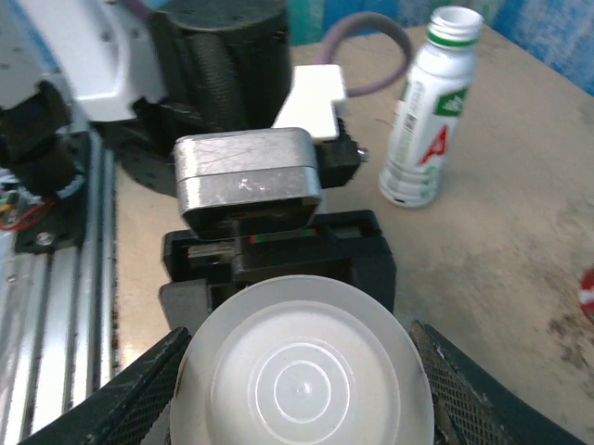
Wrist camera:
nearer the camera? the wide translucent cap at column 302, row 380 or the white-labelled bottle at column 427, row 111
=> The wide translucent cap.
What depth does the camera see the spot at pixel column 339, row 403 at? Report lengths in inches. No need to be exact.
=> 3 inches.
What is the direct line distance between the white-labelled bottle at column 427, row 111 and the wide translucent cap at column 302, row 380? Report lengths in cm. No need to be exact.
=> 30 centimeters.
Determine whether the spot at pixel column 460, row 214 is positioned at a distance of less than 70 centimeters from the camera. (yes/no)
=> Yes.
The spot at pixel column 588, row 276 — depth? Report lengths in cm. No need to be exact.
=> 34 centimeters.
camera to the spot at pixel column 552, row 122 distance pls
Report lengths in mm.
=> 516 millimeters.
